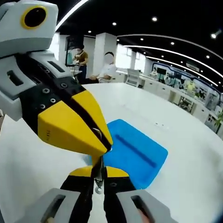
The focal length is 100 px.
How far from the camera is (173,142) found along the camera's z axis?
316 millimetres

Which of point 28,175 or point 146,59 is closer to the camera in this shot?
point 28,175

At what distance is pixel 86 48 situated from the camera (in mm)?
3726

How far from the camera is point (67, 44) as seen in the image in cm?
153.9

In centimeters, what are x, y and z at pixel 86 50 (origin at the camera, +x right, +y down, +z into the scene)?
(-104.9, -282.4, 376.1)

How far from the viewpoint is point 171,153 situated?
0.865 feet

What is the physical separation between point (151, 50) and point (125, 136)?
5874mm

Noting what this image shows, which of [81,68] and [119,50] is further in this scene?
[119,50]

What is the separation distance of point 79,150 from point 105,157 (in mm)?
148

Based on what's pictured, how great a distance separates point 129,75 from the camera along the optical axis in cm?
277.1

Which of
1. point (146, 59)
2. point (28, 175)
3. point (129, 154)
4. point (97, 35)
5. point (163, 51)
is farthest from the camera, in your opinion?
point (146, 59)

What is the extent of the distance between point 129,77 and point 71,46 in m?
1.836

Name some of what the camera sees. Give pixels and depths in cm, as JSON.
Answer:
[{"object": "blue container", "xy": [135, 152], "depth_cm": 24.9}]

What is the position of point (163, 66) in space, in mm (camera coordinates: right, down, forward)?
(3237, -2721, 4910)

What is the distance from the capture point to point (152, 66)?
5.497 meters

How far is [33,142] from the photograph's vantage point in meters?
0.202

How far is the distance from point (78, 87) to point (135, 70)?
287.7 cm

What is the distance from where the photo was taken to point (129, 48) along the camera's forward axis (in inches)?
184.30
